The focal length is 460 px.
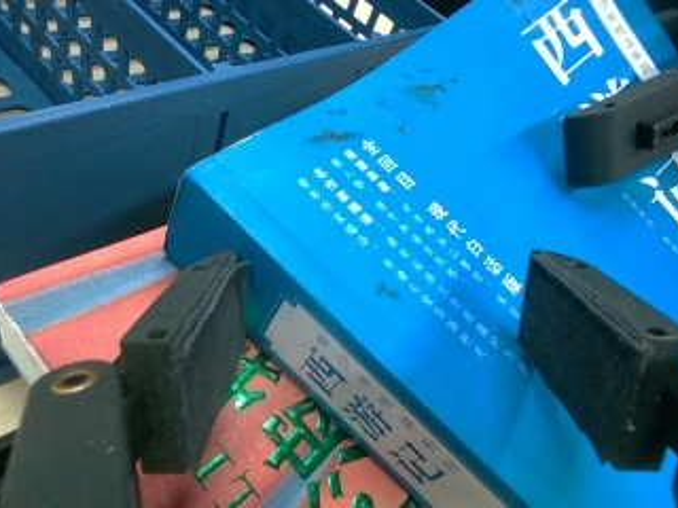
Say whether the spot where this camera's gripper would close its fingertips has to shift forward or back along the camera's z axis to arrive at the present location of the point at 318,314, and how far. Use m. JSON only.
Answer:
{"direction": "back", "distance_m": 0.018}

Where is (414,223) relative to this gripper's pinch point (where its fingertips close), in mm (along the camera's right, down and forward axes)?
(9, -15, 1)

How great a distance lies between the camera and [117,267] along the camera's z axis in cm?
10.0

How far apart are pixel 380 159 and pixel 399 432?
6.2cm

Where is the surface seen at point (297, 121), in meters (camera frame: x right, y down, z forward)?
(-0.009, -0.030, 0.105)

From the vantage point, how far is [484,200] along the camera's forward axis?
12.7 centimetres

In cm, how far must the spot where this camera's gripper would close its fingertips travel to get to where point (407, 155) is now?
3.5

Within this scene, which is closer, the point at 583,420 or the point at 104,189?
the point at 583,420

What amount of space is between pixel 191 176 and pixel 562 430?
0.301 feet

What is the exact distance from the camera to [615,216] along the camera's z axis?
149mm

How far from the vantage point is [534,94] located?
0.155 metres

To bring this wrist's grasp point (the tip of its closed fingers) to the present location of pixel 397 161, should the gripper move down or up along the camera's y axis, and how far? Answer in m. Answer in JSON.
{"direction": "up", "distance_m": 0.031}

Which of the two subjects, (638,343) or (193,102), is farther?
(193,102)

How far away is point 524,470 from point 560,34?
0.506ft

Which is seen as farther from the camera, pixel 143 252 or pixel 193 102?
pixel 193 102

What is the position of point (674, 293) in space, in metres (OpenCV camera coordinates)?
(0.109, 0.013, 0.148)

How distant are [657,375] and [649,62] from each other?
0.544 feet

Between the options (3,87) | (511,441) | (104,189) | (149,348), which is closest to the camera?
(149,348)

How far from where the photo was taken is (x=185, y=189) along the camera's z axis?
9.9cm

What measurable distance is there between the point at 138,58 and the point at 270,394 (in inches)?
5.09

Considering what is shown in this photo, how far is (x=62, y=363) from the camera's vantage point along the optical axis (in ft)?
0.274

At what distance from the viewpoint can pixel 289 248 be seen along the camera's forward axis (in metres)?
0.095

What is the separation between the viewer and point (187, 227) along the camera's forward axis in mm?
92

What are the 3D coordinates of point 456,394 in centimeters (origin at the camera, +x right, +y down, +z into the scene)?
(2.4, 2.9, 9.5)

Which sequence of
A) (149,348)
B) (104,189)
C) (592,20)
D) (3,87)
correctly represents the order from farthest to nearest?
(3,87) → (592,20) → (104,189) → (149,348)

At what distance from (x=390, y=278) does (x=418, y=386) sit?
2.4 cm

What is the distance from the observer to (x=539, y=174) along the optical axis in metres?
0.142
